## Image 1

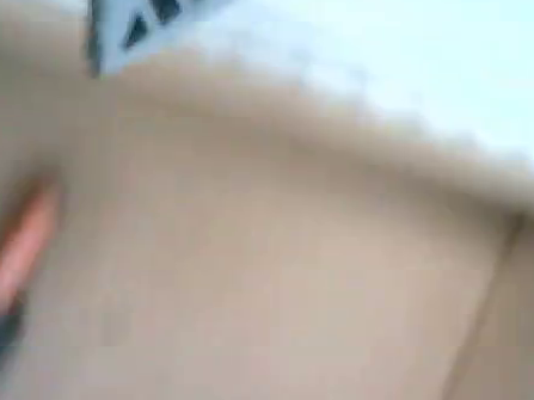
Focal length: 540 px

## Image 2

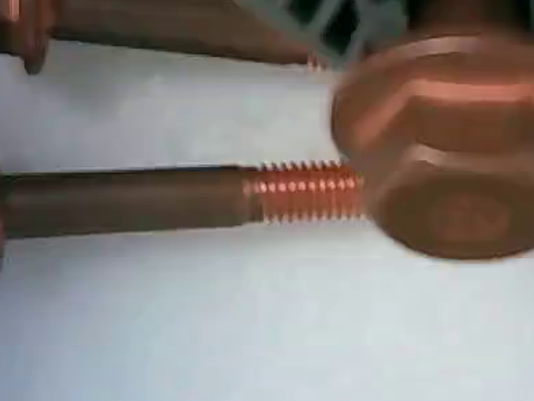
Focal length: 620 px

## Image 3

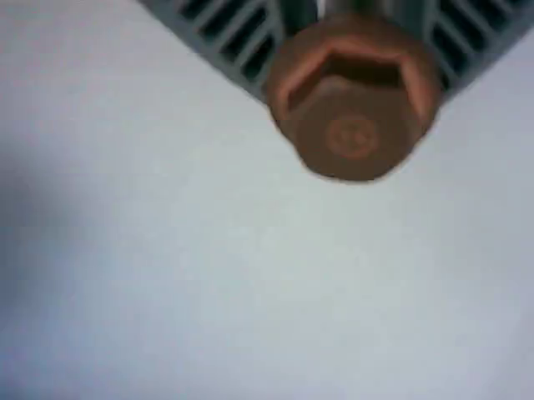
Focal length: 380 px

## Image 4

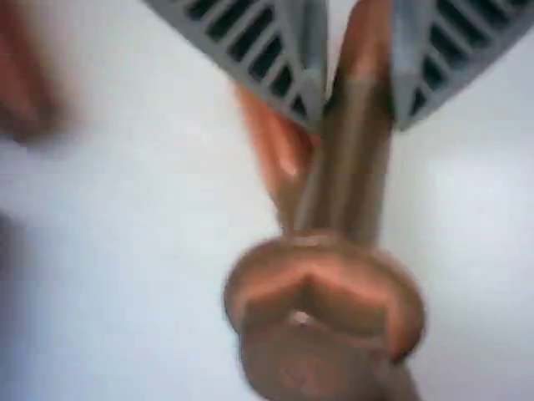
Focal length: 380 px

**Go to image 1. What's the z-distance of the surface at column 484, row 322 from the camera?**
0.262 m

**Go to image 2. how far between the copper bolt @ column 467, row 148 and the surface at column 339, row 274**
0.150 m

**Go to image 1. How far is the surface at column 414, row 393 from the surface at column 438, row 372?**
0.014 m

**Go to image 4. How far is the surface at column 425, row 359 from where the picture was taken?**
0.172 m

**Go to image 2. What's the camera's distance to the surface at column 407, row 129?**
0.068 m

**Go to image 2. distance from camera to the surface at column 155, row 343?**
0.222 m

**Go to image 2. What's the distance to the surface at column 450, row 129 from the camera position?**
0.065 m

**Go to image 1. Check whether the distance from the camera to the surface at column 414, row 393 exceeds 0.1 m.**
yes

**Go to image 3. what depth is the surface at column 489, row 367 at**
0.233 m

